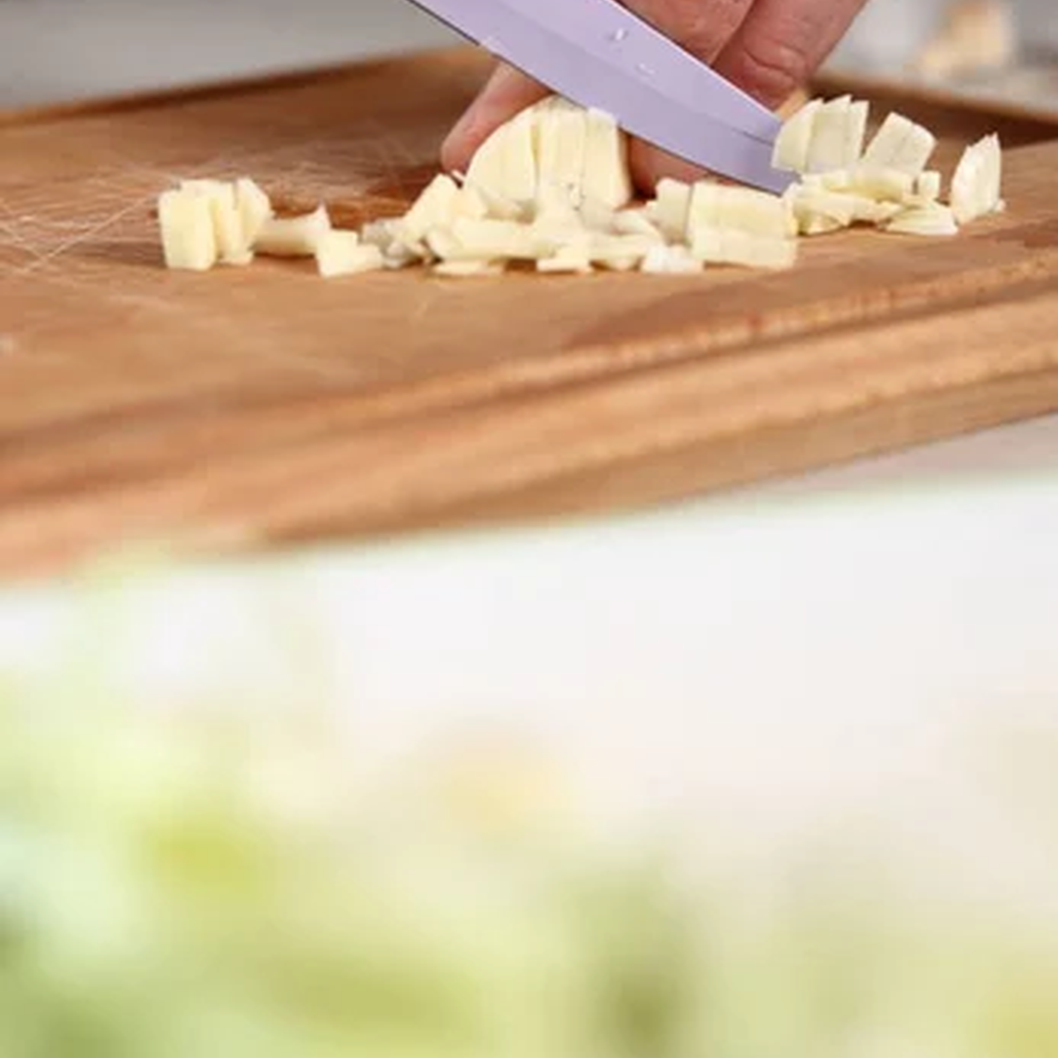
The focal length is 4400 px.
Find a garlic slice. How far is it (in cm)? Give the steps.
Position in the image: (742, 248)
Opposite edges: (690, 239), (794, 257)
Span in pixels = sqrt((794 - 690)**2 + (257 - 239)**2) = 106 px
Actual span ~ 1.9 cm
Depth = focal length * actual span / span in pixels = 4400 * 1.9 / 106 = 78.9 cm
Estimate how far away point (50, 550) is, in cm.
66.4
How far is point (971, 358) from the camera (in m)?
0.752
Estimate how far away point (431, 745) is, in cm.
61.9
